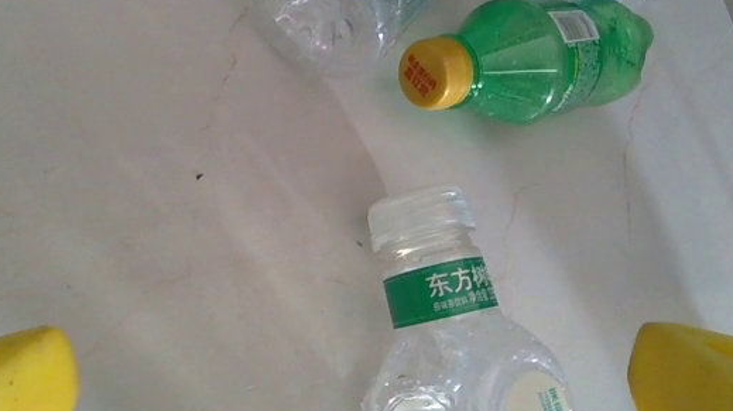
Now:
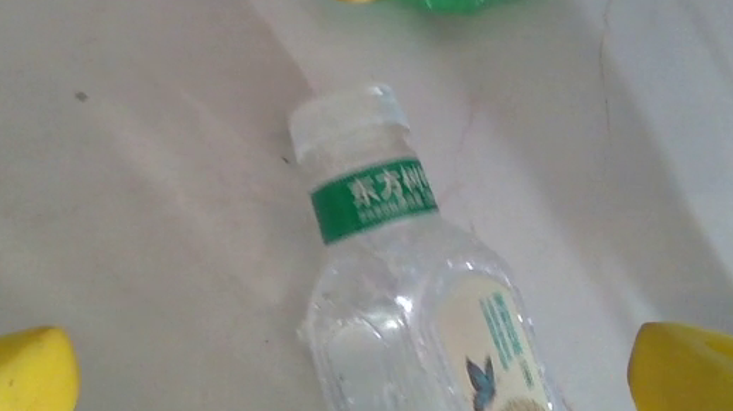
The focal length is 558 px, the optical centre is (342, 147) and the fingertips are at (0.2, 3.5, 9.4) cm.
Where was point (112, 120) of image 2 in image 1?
[221, 199]
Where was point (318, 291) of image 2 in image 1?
[385, 369]
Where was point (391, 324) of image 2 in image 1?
[458, 407]
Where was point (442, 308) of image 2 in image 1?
[507, 398]
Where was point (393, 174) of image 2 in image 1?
[465, 271]
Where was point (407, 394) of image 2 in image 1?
out of view
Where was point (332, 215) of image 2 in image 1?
[405, 301]
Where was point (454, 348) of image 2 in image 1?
out of view
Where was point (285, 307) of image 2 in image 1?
[352, 379]
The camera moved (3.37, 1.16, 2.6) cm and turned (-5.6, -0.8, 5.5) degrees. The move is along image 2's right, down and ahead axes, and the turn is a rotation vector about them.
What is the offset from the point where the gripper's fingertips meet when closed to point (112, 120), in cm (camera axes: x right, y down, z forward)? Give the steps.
Match in image 1: (221, 199)
Lens distortion: small
Corrected for the turn = (221, 199) rotated by (5.6, 0.8, -5.5) degrees = (233, 155)
Parallax in x = 233 - 112 = 121 px
Pixels from centre = 233 - 342 = -109 px
Depth = (focal length × move right - pixels from centre × move ahead) / parallax = (558 × 3.37 - (-109) × 2.6) / 121 = (1880.46 - (-283.4)) / 121 = 2163.86 / 121 = 17.9 cm
Right of the camera = (x - centre x) × depth / focal length = (112 - 342) × 17.9 / 558 = -7.4 cm
Down from the camera = (y - centre y) × depth / focal length = (120 - 147) × 17.9 / 558 = -0.9 cm
Offset = (right, down, depth) - fingertips = (-7.4, -0.9, 17.9) - (0.2, 3.5, 9.4) = (-7.6, -4.4, 8.5) cm
Between the fingers? no
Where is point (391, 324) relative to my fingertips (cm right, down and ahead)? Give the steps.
Match in image 1: (458, 407)
Lens distortion: small
Corrected for the turn = (458, 407) rotated by (5.6, 0.8, -5.5) degrees = (483, 332)
Parallax in x = 483 - 391 = 92 px
Pixels from centre = 483 - 342 = 141 px
Depth = (focal length × move right - pixels from centre × move ahead) / parallax = (558 × 3.37 - 141 × 2.6) / 92 = (1880.46 - 366.6) / 92 = 1513.86 / 92 = 16.5 cm
Right of the camera = (x - centre x) × depth / focal length = (391 - 342) × 16.5 / 558 = 1.4 cm
Down from the camera = (y - centre y) × depth / focal length = (324 - 147) × 16.5 / 558 = 5.2 cm
Offset = (right, down, depth) - fingertips = (1.4, 5.2, 16.5) - (0.2, 3.5, 9.4) = (1.2, 1.7, 7.1) cm
Between the fingers? no
